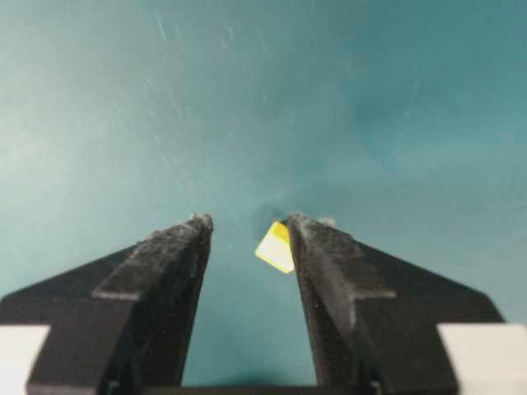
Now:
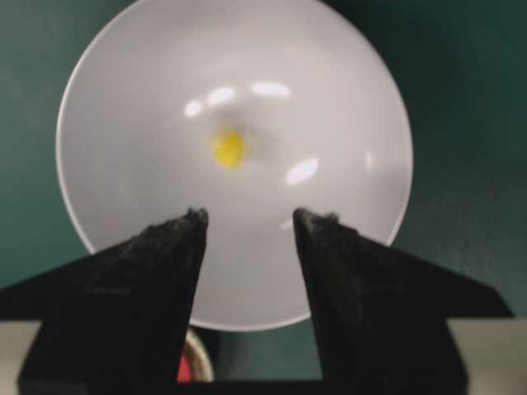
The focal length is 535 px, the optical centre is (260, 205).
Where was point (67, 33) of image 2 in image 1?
out of view
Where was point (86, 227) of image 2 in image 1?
out of view
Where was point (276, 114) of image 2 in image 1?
out of view
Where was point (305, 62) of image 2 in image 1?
out of view
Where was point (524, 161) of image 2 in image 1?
out of view
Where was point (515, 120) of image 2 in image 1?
out of view
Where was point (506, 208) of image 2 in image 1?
out of view
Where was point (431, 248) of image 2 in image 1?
out of view
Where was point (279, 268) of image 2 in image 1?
out of view
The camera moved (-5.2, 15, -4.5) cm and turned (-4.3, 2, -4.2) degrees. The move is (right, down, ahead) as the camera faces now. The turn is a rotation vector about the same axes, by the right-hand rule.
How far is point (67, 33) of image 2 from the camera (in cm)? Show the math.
Same point in image 1: out of view, so can't triangulate
Depth by eye ≈ 31.1 cm
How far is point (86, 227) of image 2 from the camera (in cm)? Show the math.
Same point in image 1: out of view, so can't triangulate
Depth by eye ≈ 26.3 cm
